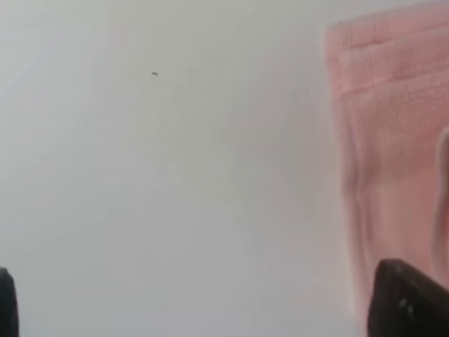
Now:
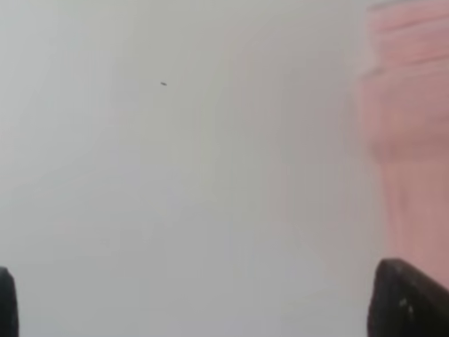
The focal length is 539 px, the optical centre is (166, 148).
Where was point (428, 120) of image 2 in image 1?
[447, 117]
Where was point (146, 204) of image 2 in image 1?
[138, 203]
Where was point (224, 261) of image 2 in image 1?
[222, 265]
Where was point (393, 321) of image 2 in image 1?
on the gripper
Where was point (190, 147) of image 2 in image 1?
[187, 142]
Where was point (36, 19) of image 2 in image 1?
out of view
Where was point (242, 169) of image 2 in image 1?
[243, 167]
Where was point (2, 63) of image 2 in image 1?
out of view
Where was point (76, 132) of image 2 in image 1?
[63, 125]
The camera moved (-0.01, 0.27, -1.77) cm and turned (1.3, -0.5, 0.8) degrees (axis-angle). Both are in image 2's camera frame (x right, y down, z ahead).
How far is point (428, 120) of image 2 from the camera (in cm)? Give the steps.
Match in image 1: (447, 117)
Lens distortion: small
With the camera's turn undone = (447, 117) rotated by (-1.3, 0.5, -0.8) degrees = (452, 125)
Disparity in x = 452 − 428 = 24 px
Pixels from centre = 452 − 166 = 286 px
Depth = (focal length × move right − pixels from centre × move ahead) / disparity = (539 × (-0.01) − 286 × (-1.77)) / 24 = (-5.39 − (-506.22)) / 24 = 500.83 / 24 = 20.9 cm
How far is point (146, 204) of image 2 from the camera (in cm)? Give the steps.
Match in image 1: (138, 203)
Lens distortion: small
With the camera's turn undone = (138, 203) rotated by (-1.3, 0.5, -0.8) degrees = (144, 216)
Disparity in y = 216 − 204 = 12 px
Pixels from centre = 216 − 148 = 68 px
Depth = (focal length × move down − pixels from centre × move ahead) / disparity = (539 × 0.27 − 68 × (-1.77)) / 12 = (145.53 − (-120.36)) / 12 = 265.89 / 12 = 22.2 cm
